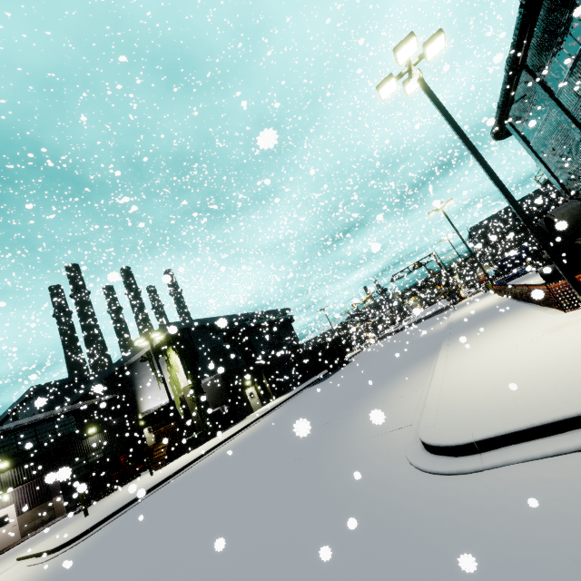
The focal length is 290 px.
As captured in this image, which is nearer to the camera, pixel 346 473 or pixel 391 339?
pixel 346 473

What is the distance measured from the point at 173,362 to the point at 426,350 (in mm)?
20509

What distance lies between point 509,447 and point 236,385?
92.6ft

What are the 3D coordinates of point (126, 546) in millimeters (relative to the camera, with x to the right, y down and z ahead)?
(-4993, 7787, 8852)

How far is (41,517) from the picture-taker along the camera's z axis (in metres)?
22.7

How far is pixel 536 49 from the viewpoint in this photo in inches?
756

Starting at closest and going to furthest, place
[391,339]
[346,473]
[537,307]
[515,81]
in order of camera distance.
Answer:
1. [346,473]
2. [537,307]
3. [515,81]
4. [391,339]

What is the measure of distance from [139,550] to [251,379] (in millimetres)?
24525

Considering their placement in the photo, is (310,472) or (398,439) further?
(310,472)

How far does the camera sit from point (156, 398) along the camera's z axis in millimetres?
28188

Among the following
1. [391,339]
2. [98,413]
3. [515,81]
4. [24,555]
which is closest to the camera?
[24,555]

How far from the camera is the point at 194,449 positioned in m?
22.8

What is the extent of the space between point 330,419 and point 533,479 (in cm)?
897

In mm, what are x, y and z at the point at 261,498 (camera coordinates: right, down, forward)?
(-721, 5256, 7328)

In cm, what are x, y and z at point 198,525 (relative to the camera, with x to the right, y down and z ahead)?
(-244, 621, 768)

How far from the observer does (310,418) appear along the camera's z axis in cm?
1429

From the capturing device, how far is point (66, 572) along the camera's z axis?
915 cm

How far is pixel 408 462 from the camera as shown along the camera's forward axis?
558 cm

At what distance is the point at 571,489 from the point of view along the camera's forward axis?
3252 millimetres

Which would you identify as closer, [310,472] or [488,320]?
[310,472]

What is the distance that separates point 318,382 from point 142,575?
2598cm

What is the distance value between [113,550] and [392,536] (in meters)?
9.88

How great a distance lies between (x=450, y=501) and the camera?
3.98m
